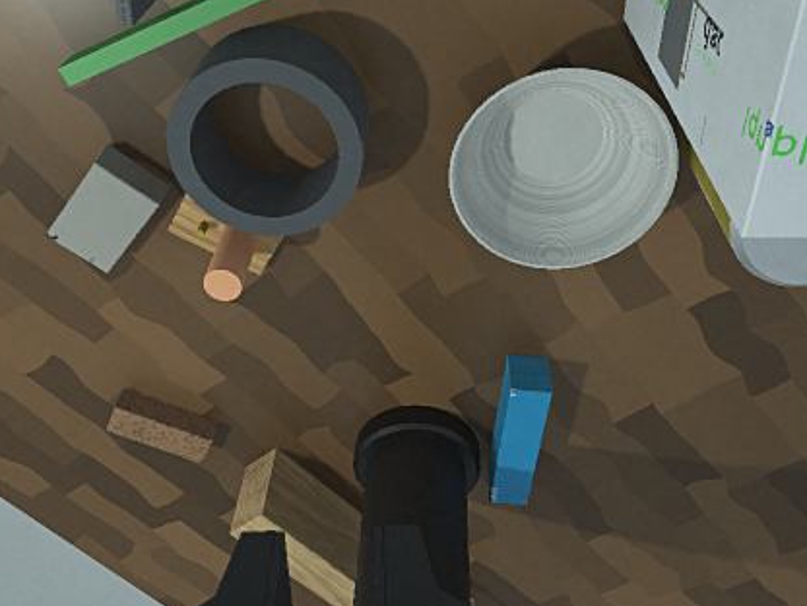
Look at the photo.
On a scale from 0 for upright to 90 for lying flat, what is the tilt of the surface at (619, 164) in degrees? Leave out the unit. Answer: 39
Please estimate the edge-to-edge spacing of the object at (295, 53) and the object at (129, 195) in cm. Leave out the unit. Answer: 3.3
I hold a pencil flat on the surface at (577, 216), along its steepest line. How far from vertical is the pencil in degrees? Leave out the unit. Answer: 36
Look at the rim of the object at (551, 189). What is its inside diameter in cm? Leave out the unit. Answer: 11.1
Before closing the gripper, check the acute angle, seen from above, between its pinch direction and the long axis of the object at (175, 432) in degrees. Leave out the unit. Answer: 27
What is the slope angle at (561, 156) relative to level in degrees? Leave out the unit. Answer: 0
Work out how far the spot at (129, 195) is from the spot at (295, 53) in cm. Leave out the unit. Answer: 13.4
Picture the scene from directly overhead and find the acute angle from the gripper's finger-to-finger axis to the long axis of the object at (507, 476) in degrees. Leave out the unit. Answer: 85
